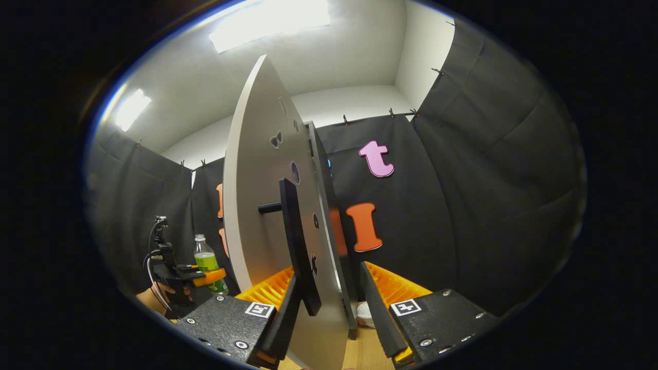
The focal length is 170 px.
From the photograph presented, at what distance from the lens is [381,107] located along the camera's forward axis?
5.352ft

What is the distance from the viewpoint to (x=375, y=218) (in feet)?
2.370

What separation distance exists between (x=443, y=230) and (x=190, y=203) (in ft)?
5.436

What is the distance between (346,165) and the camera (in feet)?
2.754

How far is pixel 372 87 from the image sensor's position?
176.8 centimetres

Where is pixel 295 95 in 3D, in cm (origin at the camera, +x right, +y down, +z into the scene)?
(-47.1, -146.0, 190.6)

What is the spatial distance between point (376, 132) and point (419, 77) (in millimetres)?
1134

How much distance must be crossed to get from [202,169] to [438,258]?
1846 millimetres

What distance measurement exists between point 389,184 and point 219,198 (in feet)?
3.550

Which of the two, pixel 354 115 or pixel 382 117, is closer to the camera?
pixel 382 117

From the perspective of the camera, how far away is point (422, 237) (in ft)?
2.111

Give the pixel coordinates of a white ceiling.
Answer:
(329,56)

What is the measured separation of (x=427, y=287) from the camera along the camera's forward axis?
0.548m

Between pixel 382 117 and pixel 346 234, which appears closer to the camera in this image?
pixel 346 234

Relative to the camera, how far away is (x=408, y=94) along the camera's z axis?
1.492 metres

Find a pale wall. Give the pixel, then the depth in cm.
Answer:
(349, 100), 174.2 cm

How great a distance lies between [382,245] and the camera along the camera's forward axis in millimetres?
673

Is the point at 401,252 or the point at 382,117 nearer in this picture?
the point at 401,252

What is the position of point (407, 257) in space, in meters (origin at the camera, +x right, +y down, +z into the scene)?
(0.347, 0.347, 0.628)
